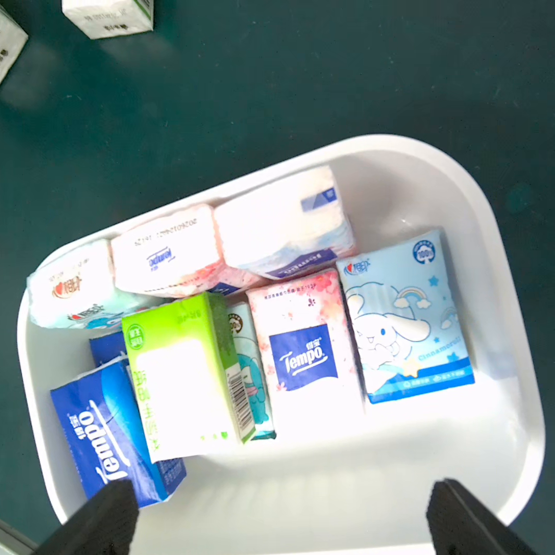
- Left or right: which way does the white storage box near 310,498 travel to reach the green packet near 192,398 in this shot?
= left
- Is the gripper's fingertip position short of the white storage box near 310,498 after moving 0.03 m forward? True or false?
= True
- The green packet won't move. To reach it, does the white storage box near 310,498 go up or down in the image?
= up
